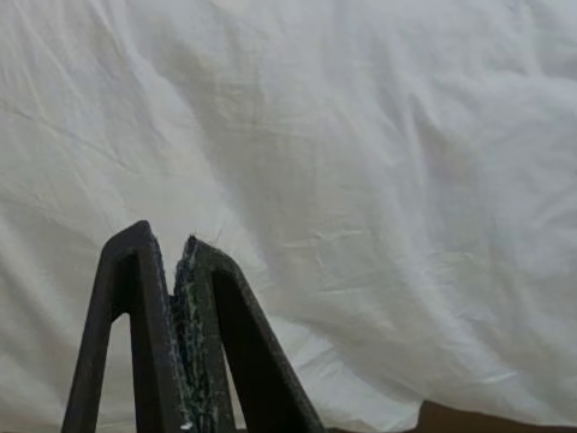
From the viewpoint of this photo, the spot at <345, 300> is 0.732 metres away.
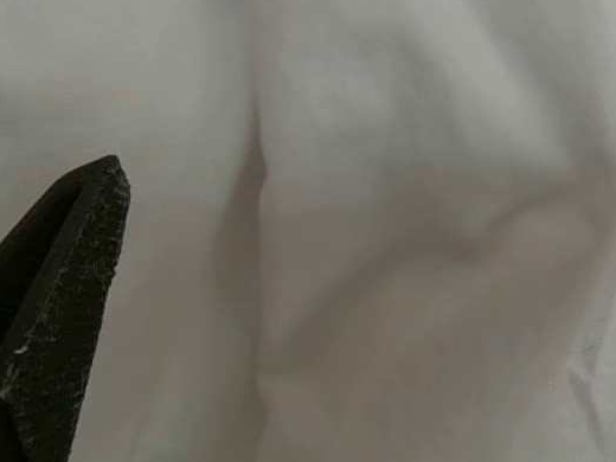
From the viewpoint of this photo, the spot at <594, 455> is 0.193 metres away.
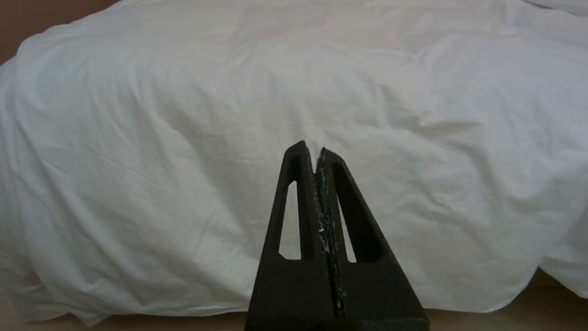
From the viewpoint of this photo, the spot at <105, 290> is 0.575 metres away.
